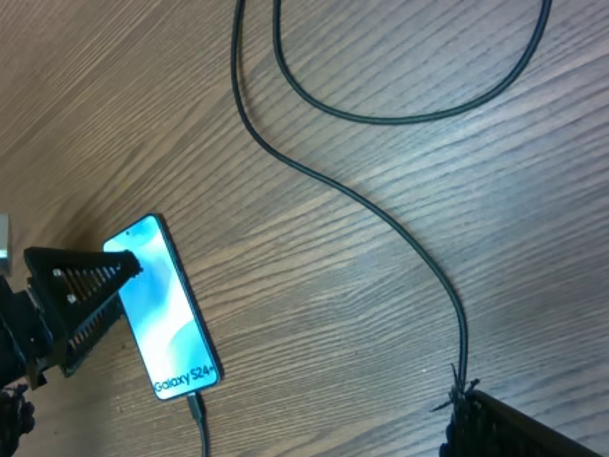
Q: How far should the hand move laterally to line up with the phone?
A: My estimate is 6.6 centimeters to the left.
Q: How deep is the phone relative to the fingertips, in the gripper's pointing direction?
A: Close to 26.4 centimeters.
